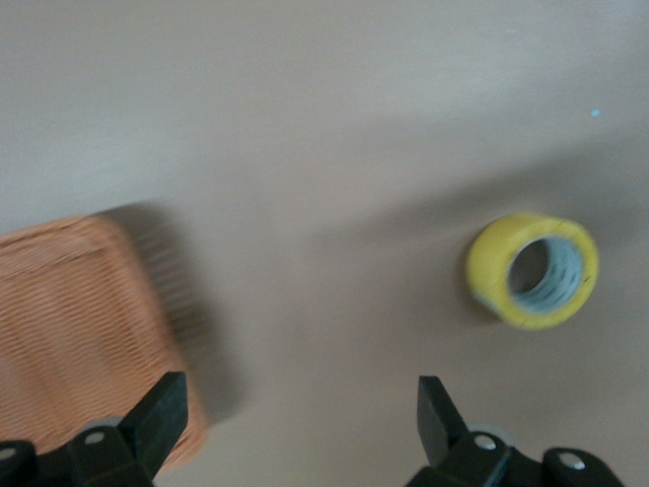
<question>Hit the tape @ x=544, y=306 sideways toward the farthest side edge of the frame. Which way is that, right or left?</question>
<answer>Left</answer>
<question>If the image were cropped to keep only x < width / 2, would the part of the brown basket @ x=86, y=340 be cut out?</question>
<answer>No</answer>
